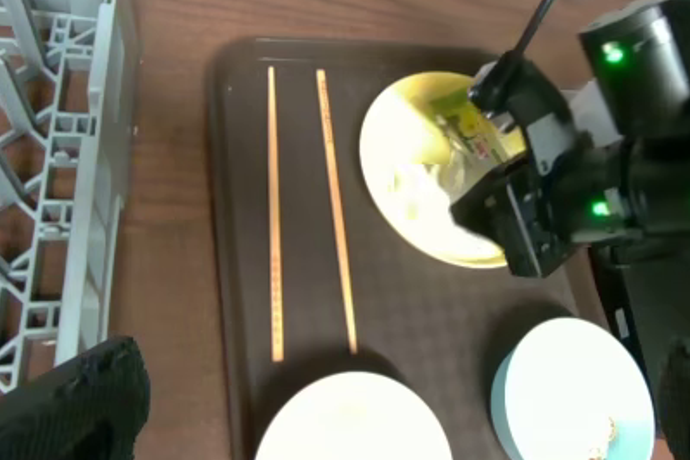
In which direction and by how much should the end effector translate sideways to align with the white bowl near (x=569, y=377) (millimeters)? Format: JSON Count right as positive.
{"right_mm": 131}
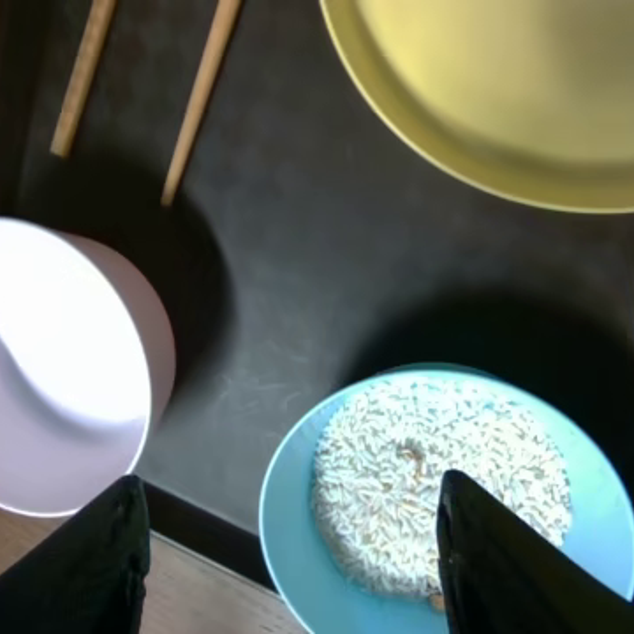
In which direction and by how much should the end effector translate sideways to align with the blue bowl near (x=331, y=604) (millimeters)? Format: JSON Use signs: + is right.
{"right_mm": 19}
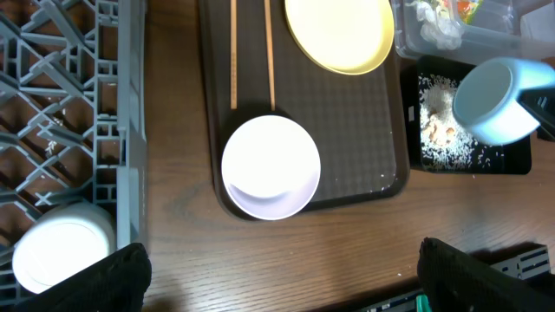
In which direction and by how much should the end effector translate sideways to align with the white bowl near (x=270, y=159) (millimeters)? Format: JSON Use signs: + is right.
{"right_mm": -10}
